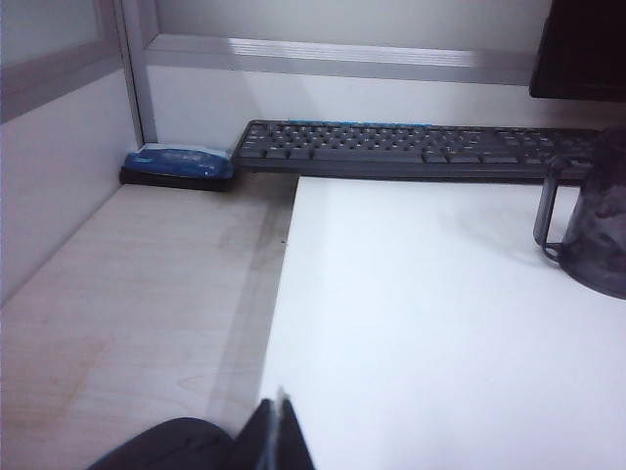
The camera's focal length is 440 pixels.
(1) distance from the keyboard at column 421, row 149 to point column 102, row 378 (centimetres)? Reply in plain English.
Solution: Taking depth into account, the keyboard at column 421, row 149 and point column 102, row 378 are 35.5 cm apart.
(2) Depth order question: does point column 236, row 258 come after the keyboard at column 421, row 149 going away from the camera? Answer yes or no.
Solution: No.
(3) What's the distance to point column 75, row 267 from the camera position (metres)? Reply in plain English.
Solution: In this image, the depth of point column 75, row 267 is roughly 0.381 m.
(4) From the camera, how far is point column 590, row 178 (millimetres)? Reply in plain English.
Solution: Measured from the camera, point column 590, row 178 is 290 mm away.
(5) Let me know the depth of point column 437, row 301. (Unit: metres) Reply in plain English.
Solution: The camera is separated from point column 437, row 301 by 0.289 m.
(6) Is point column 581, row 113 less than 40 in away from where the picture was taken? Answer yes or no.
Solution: Yes.
